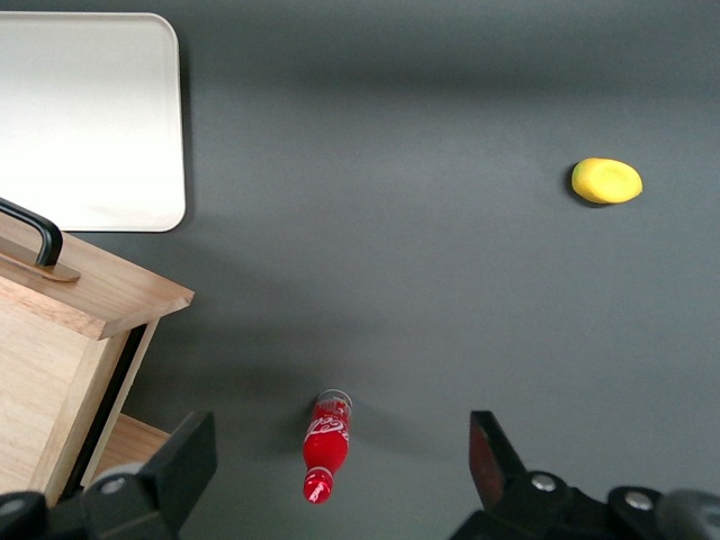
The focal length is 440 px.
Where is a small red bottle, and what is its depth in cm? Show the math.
Location: (326, 443)
Edges: (305, 441), (346, 452)
Span in the image = √((346 - 305)² + (452 - 441)²) = 42 px
Actual span ≈ 4.9 cm
Distance from the camera = focal length × actual span / span in the image = 440 × 4.9 / 42 = 51.3 cm
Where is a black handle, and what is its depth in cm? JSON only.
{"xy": [48, 255], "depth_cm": 31.5}
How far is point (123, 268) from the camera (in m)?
0.40
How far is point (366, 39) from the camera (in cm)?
54.4
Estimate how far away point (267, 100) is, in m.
0.56
